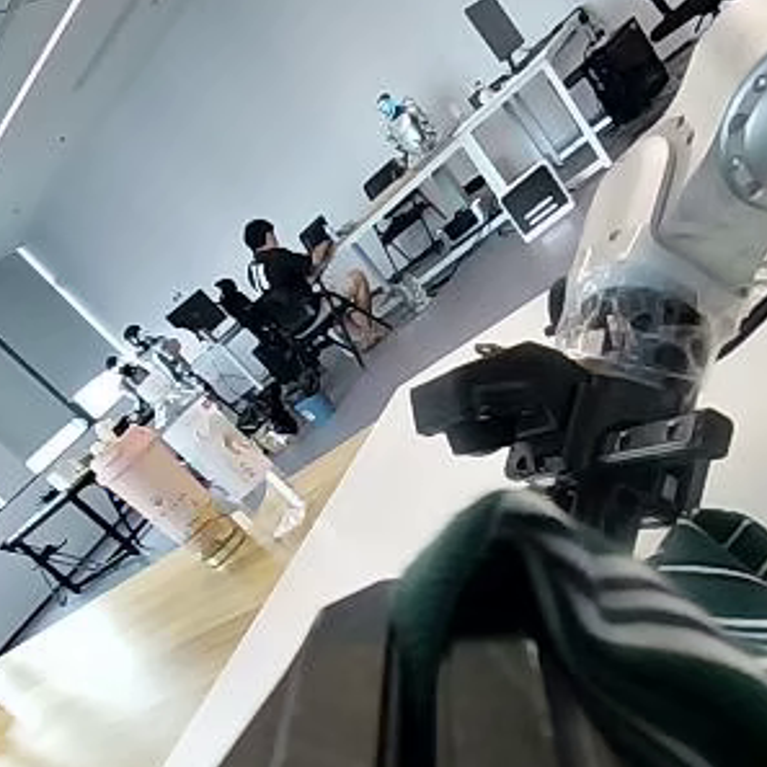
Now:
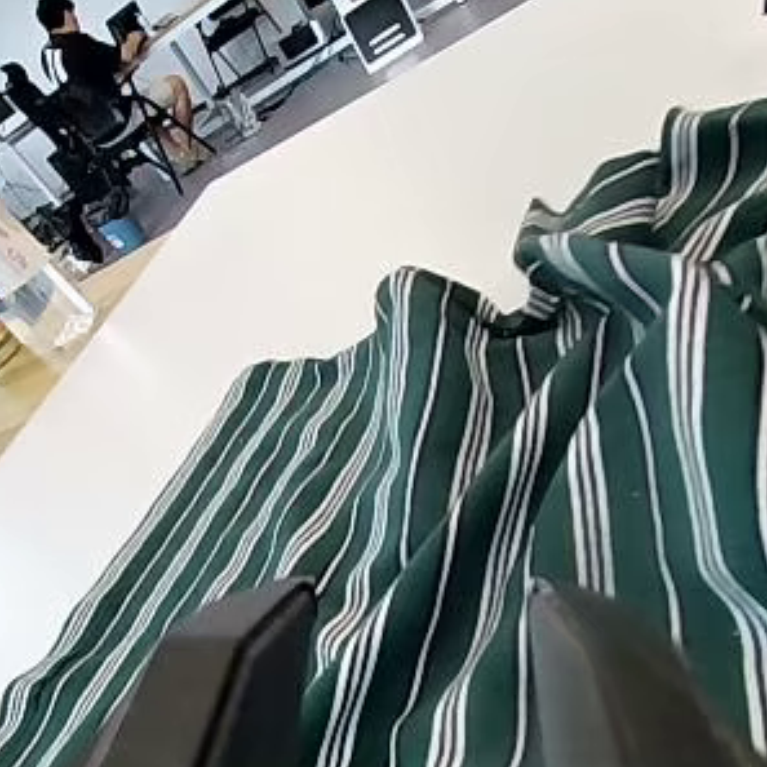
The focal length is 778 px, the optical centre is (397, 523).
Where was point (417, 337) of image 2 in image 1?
moved
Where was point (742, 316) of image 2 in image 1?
moved
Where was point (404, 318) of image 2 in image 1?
moved
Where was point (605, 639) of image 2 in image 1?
on the gripper
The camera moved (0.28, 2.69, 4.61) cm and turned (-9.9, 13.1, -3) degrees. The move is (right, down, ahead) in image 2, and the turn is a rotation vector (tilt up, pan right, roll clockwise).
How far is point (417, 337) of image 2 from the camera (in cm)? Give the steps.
Same point in image 1: it moved, so can't triangulate
Depth by eye ≈ 30.1 cm
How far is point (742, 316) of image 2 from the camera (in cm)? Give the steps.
Same point in image 1: it moved, so can't triangulate
Depth by eye ≈ 21.0 cm
